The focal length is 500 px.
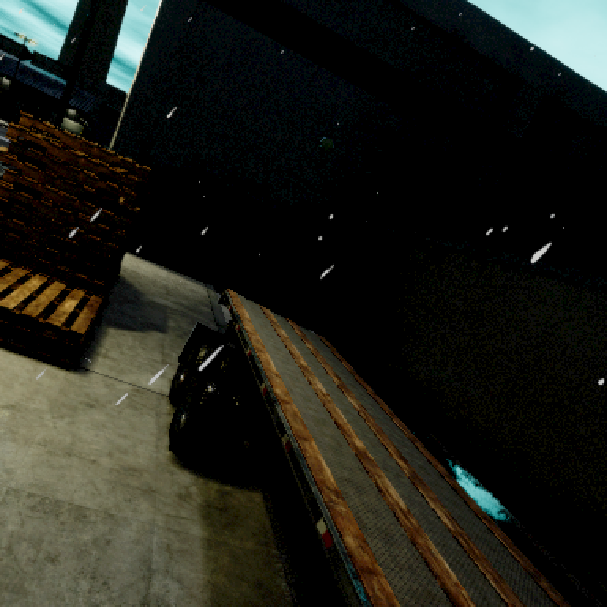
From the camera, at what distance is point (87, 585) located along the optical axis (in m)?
3.25

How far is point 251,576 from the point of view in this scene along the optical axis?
4.15 m

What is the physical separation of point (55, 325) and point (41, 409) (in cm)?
131

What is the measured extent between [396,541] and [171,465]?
3.02 m

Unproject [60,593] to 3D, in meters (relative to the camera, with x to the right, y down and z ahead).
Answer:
(-1.64, 1.96, 3.09)

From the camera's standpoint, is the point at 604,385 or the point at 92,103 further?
the point at 92,103

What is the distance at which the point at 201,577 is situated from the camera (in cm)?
384

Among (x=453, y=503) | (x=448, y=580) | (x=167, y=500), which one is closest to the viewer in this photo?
(x=448, y=580)

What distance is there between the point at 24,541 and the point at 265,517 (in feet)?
8.05

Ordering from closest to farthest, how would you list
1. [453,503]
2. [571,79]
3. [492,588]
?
[492,588] → [453,503] → [571,79]

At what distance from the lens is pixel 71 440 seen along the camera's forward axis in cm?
481

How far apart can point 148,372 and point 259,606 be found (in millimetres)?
4234

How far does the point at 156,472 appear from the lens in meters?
4.98

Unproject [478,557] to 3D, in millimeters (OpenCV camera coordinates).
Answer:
(1181, 1747, 3421)

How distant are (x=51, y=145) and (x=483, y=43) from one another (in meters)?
14.4

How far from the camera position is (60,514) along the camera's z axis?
3773 mm

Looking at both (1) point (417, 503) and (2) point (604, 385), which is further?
(2) point (604, 385)

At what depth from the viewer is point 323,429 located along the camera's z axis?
4.24 metres

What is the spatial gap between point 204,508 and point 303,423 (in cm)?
161

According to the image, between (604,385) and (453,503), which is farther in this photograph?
(604,385)

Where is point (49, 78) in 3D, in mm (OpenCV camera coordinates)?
(-37121, -32336, 73318)

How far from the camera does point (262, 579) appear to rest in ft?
13.7

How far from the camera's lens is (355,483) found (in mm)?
3494
